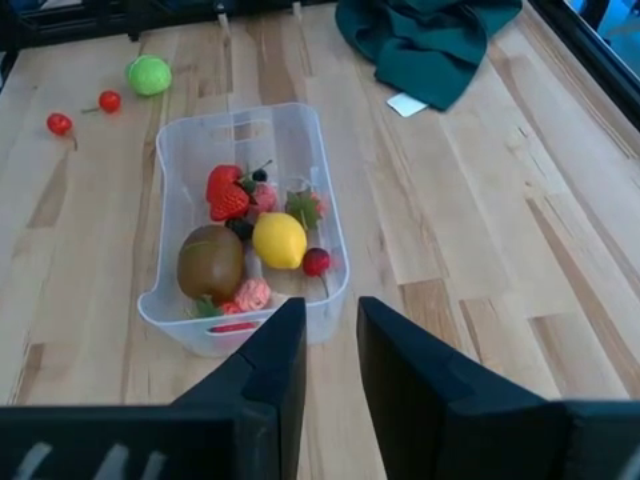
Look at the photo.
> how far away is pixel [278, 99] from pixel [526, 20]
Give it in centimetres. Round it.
About 36cm
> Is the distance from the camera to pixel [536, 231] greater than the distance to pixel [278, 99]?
No
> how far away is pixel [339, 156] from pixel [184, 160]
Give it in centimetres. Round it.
About 17cm
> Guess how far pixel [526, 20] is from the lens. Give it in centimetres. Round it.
About 60cm
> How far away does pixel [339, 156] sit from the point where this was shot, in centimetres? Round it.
About 46cm
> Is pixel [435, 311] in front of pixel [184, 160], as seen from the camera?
Yes
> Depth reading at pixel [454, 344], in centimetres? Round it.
About 34cm
